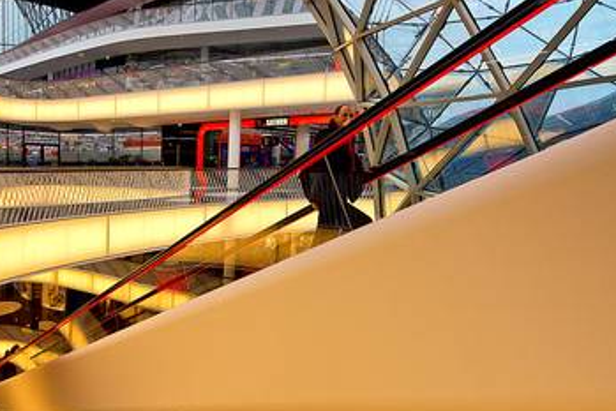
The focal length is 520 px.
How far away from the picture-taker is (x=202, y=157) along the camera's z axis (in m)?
38.5

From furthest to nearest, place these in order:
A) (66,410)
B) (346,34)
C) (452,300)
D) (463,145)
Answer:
(346,34), (463,145), (66,410), (452,300)

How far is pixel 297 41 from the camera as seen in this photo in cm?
4030

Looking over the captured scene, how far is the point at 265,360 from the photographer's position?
2.60 metres

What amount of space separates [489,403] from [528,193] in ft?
2.52

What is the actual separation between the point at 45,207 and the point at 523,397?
15.3 m

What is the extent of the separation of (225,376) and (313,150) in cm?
224

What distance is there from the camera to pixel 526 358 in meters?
1.84

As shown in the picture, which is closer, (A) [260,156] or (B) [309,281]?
(B) [309,281]

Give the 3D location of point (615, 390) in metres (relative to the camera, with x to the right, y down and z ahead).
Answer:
(0.93, 0.57, 1.72)

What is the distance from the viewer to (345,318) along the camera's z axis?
2260 mm

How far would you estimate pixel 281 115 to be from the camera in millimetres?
28662

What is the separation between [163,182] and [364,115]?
52.2 ft

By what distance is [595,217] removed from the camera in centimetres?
167

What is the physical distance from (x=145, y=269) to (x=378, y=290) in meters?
5.56

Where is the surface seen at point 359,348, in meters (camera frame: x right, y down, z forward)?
(0.20, 0.60, 2.22)

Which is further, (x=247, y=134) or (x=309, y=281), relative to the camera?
(x=247, y=134)

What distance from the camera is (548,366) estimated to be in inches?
71.2

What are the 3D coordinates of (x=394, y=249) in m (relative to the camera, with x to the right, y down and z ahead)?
(0.33, 0.17, 2.08)

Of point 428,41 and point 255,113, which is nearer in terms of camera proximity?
point 428,41

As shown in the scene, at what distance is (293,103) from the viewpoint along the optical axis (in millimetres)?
25183

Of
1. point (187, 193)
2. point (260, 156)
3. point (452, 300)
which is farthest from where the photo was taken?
point (260, 156)

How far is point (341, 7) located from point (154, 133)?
30.7 m
